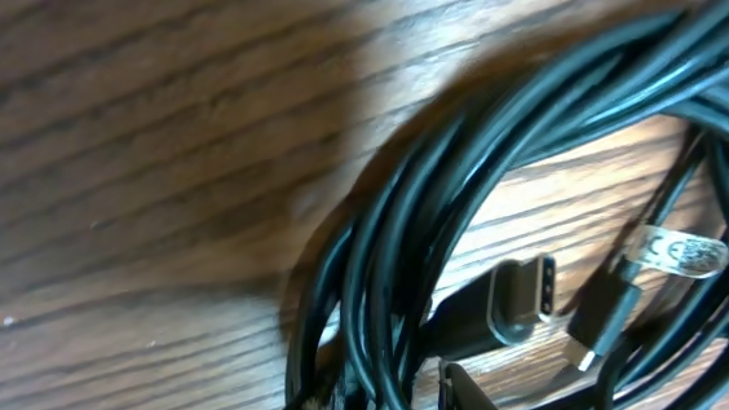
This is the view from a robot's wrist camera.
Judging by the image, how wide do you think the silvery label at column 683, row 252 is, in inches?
0.4in

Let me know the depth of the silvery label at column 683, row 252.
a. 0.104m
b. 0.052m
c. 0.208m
a

